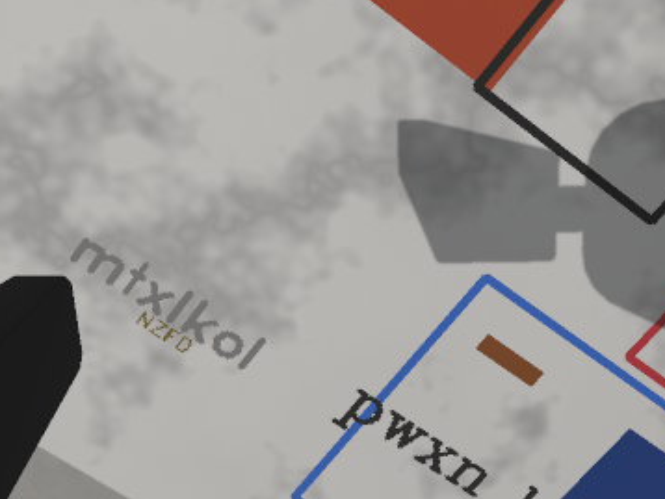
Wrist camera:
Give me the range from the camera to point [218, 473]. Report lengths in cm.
28.2 centimeters
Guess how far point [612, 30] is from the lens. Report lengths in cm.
23.1 centimeters
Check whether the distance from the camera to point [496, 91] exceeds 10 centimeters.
yes
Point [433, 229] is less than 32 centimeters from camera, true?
yes
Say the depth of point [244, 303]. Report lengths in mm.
262 millimeters
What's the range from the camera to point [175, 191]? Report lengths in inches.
9.9 inches
